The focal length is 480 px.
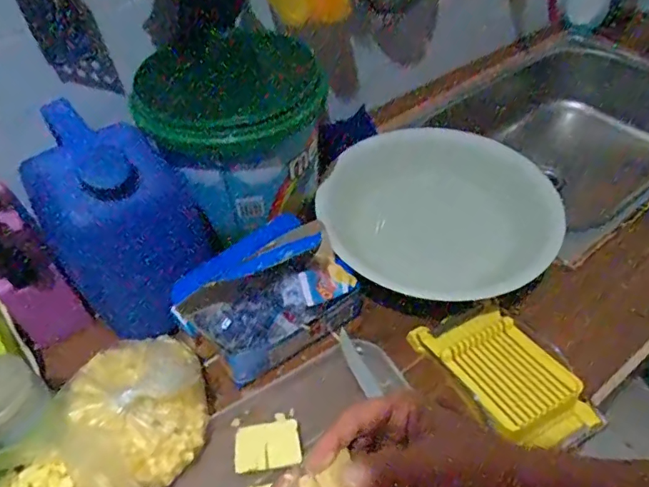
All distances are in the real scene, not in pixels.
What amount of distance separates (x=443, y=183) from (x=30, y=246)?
58.6 cm

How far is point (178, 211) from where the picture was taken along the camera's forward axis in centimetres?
57.3

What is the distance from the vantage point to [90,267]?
570 millimetres

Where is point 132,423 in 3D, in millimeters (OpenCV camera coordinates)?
(-189, 177, 476)

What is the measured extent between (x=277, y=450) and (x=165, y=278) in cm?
24.3

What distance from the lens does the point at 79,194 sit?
1.805 feet

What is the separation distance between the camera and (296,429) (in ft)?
1.656

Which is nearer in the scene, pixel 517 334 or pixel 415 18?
pixel 517 334

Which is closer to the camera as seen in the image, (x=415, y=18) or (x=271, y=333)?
(x=271, y=333)

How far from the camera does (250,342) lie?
542 millimetres

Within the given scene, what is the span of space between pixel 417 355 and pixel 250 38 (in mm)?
459

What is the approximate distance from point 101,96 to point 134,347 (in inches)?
12.24

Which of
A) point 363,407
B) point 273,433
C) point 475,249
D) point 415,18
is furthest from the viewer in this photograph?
point 475,249

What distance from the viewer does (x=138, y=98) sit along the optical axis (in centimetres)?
61.7

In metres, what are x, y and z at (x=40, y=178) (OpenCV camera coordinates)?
(-0.314, -0.071, 0.535)

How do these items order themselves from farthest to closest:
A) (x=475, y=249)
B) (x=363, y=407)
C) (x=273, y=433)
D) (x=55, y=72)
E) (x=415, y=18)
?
1. (x=475, y=249)
2. (x=415, y=18)
3. (x=55, y=72)
4. (x=273, y=433)
5. (x=363, y=407)

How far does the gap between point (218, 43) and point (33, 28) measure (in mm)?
206

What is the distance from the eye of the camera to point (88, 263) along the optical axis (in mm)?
568

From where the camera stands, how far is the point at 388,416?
310mm

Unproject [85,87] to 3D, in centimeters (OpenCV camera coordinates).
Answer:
(-29.1, -19.0, 58.9)

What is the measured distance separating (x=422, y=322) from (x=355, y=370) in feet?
0.355

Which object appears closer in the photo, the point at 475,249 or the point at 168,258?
the point at 168,258

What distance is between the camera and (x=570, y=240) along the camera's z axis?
0.733 meters
